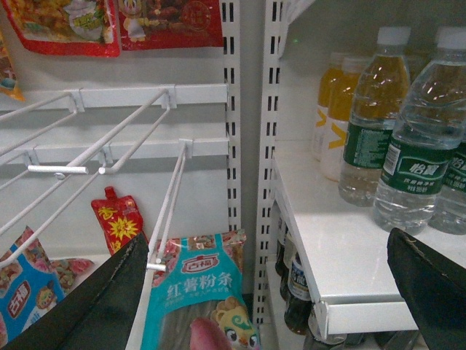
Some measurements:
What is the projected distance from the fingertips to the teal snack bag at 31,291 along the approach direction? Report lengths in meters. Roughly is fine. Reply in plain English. The axial distance from the jaws to the teal snack bag at 31,291 is 0.19 meters.
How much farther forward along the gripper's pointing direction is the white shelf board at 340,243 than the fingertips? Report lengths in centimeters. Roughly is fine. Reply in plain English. The along-axis distance from the fingertips to the white shelf board at 340,243 works out to 19 centimeters.
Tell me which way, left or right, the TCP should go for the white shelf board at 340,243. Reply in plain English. Aligning the TCP with the white shelf board at 340,243 requires a shift to the right.
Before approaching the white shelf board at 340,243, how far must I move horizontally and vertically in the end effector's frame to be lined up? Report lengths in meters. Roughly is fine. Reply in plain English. The sideways and vertical offset from the gripper's axis to the white shelf board at 340,243 is 0.11 meters right and 0.17 meters down.
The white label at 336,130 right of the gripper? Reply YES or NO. YES.
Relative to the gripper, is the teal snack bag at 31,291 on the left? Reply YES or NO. YES.
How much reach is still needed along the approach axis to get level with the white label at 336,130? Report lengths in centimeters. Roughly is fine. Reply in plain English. The axial distance from the jaws to the white label at 336,130 is 34 centimeters.
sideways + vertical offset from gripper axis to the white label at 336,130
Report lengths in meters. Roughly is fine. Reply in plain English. The in-plane displacement from the gripper axis to the white label at 336,130 amounts to 0.14 meters right and 0.09 meters down.
